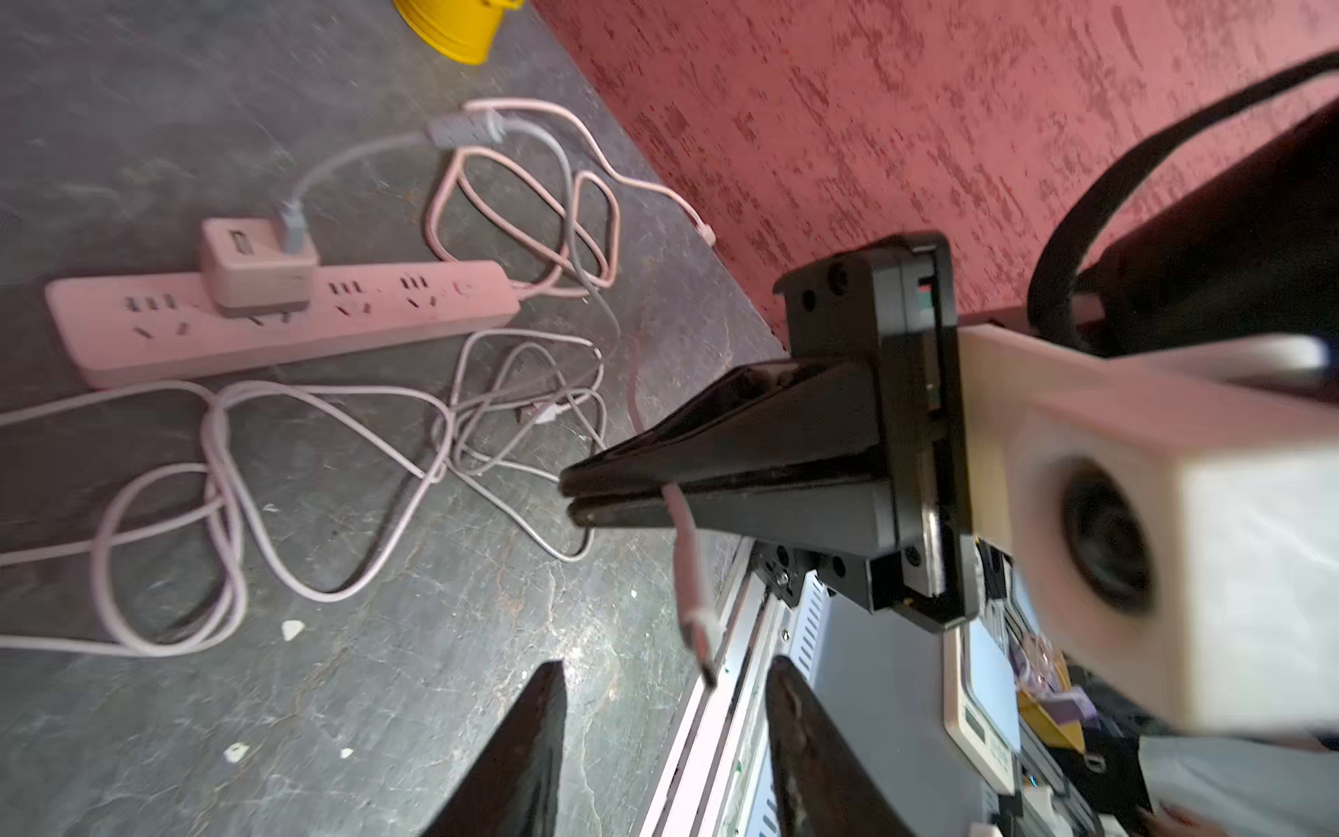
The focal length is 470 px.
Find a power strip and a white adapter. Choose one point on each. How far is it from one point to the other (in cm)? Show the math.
Power strip: at (141, 326), depth ~ 22.1 cm
White adapter: at (258, 280), depth ~ 22.9 cm
Difference across the image ~ 5.3 cm
Depth difference = 22.9 - 22.1 = 0.8 cm
Distance = sqrt(difference across the image**2 + depth difference**2) = sqrt(5.3**2 + 0.8**2) = 5.4 cm
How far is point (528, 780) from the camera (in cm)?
7.0
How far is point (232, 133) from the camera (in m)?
0.307
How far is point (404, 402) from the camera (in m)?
0.314
